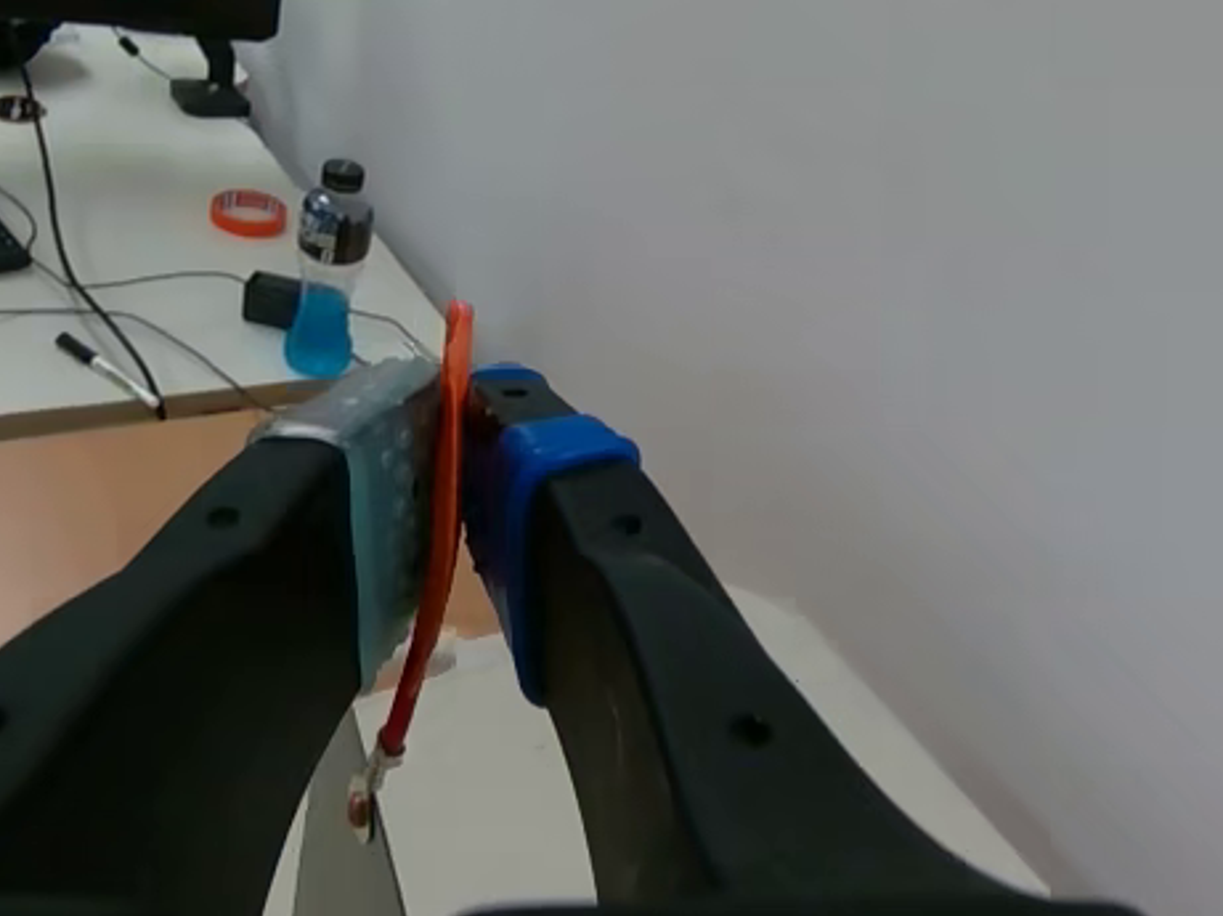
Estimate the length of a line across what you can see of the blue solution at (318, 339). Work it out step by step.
Physical span ~ 9.2 cm
Edges: (318, 285), (318, 375)
Span in the image = 375 - 285 = 90 px
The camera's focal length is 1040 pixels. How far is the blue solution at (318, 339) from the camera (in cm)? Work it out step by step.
Depth = focal length * physical span / span in the image = 1040 * 9.2 / 90 = 106.3 cm
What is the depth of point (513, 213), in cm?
107.1
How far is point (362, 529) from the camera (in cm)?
10.6
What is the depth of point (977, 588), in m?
0.685
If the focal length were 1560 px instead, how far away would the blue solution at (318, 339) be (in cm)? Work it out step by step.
Depth = focal length * physical span / span in the image = 1560 * 9.2 / 90 = 159.5 cm
